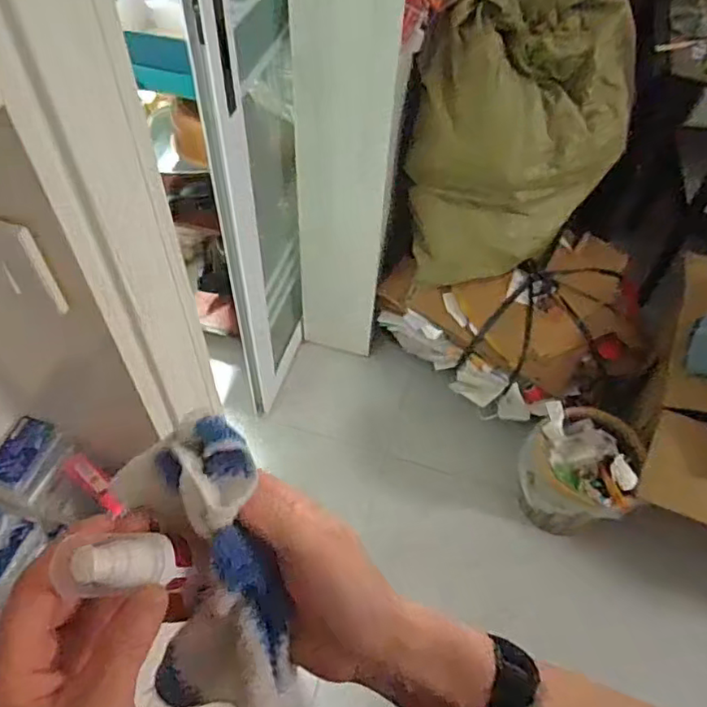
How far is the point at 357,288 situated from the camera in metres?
1.770

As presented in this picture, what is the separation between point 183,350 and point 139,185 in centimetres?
17.0

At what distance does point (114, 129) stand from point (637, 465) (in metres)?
1.488

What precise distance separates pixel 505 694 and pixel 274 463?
1484 millimetres

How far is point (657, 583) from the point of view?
1.593 metres

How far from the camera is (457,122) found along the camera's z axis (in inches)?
53.98

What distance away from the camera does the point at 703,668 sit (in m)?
1.610

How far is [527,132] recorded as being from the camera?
1.346 meters

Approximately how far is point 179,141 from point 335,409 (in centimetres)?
87.9

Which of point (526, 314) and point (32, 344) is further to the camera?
point (526, 314)

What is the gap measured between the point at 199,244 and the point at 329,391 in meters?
0.797

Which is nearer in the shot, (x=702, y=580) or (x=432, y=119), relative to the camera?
(x=432, y=119)

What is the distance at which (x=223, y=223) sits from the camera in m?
1.158

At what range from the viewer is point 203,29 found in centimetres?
85.5

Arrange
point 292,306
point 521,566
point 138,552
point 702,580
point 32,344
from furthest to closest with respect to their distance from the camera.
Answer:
point 292,306
point 521,566
point 702,580
point 32,344
point 138,552

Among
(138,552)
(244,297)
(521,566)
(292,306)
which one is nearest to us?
(138,552)

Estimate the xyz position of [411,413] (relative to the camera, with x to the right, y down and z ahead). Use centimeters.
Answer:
(16.3, 18.1, 179.2)

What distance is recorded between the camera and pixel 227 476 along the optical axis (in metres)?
0.301

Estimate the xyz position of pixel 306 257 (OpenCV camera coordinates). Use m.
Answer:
(-0.153, -0.293, 1.783)

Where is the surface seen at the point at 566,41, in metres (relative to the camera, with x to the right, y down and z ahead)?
(0.435, -0.651, 1.277)

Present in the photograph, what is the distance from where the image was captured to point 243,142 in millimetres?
1068

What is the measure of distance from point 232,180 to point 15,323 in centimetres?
61.3

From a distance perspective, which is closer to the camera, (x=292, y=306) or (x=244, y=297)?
(x=244, y=297)
